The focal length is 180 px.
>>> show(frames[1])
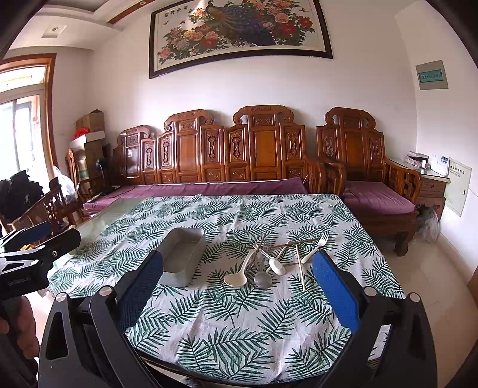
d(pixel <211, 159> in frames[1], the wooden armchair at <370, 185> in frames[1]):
139 centimetres
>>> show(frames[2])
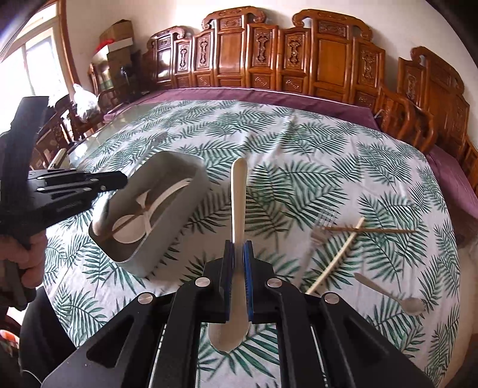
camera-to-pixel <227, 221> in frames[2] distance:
27 centimetres
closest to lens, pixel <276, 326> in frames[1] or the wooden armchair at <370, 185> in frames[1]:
pixel <276, 326> in frames[1]
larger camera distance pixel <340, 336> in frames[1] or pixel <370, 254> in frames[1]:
pixel <370, 254> in frames[1]
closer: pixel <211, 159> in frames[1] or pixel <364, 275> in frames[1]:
pixel <364, 275> in frames[1]
